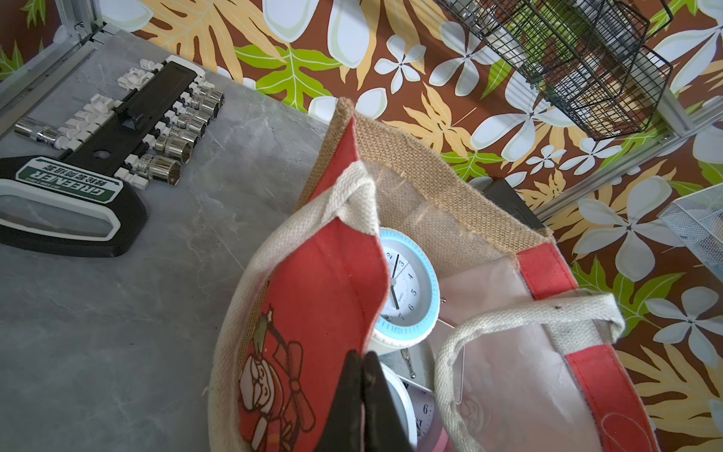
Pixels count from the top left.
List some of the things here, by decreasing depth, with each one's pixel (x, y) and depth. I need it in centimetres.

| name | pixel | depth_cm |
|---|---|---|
| black wire basket | [591, 59] | 49.4 |
| socket wrench set | [110, 148] | 28.3 |
| white round clock | [410, 312] | 18.5 |

